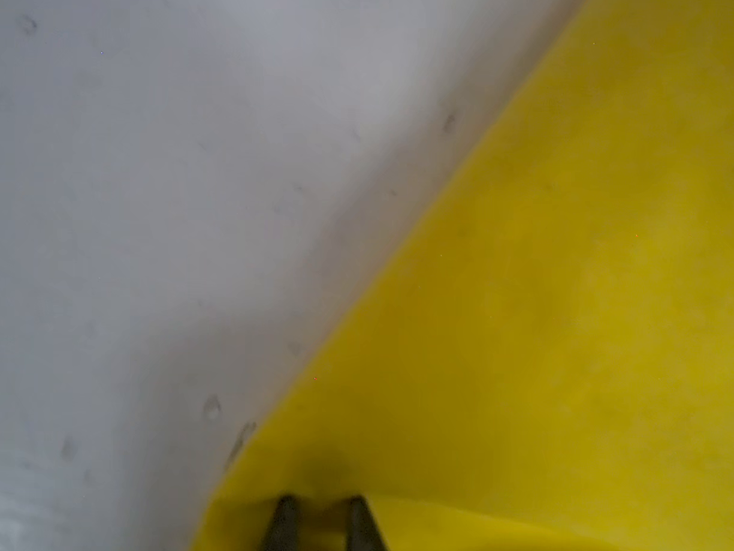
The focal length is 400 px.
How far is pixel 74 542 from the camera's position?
0.241 feet

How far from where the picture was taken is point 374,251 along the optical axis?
0.098 m

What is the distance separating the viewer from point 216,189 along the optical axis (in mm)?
83

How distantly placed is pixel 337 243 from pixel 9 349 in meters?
0.068

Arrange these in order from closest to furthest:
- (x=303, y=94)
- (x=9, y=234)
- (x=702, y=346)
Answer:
(x=9, y=234), (x=303, y=94), (x=702, y=346)

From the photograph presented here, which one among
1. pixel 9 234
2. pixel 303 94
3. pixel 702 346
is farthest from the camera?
pixel 702 346

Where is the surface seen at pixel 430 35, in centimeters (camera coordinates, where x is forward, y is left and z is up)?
(10.1, -1.5, 5.4)

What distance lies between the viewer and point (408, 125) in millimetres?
100

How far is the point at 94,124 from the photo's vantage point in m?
0.073

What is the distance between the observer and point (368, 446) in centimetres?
9.6

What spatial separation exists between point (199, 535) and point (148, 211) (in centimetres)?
6.6

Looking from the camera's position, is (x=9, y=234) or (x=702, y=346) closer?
(x=9, y=234)

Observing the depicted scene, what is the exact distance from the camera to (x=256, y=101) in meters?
0.086

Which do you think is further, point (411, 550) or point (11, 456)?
point (411, 550)

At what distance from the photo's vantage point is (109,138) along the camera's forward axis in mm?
74

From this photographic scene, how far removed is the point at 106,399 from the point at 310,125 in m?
0.069

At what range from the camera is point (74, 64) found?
71 millimetres

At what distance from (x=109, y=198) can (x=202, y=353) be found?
0.114 feet

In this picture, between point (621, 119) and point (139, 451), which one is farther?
point (621, 119)

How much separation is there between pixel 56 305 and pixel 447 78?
0.099 meters

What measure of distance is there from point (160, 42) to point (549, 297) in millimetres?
104

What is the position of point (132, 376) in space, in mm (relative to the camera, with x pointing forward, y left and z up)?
(77, 48, -19)

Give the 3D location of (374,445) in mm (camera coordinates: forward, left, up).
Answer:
(97, -1, -38)
